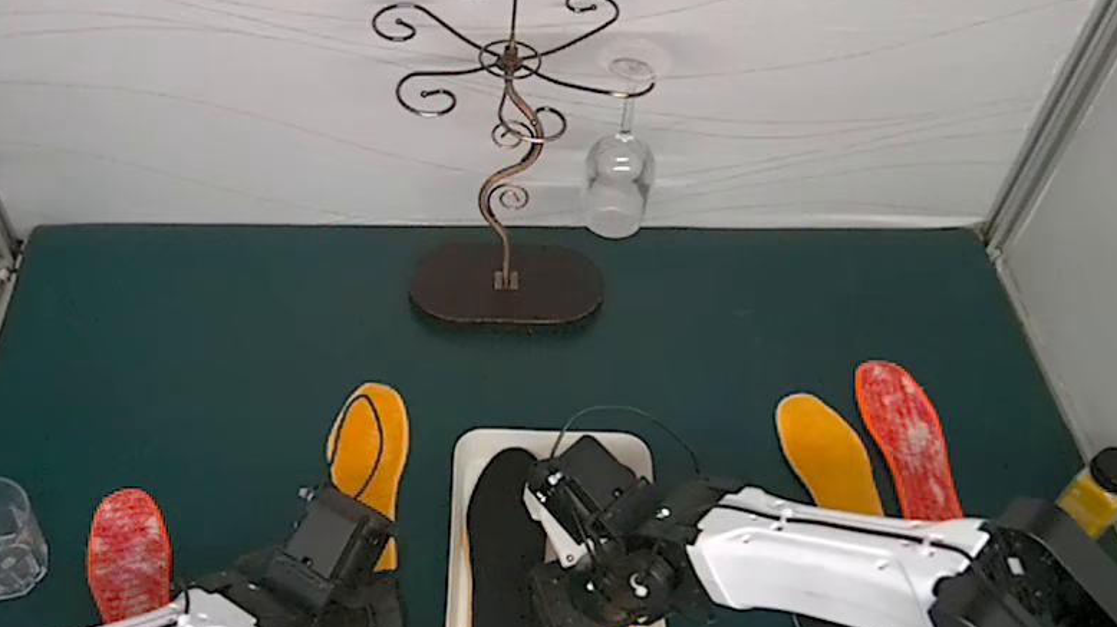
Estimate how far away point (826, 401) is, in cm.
108.9
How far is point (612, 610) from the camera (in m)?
0.804
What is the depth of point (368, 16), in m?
0.958
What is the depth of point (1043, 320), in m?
1.221
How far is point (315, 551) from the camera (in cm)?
72.0
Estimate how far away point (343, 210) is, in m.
1.268
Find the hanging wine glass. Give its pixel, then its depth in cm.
(620, 174), 99.6 cm
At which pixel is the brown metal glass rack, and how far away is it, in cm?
(461, 287), 117.6 cm
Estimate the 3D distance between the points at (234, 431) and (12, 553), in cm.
23.6
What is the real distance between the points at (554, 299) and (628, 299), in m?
0.083
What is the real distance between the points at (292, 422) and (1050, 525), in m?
0.724
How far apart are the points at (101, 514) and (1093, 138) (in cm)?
109.8
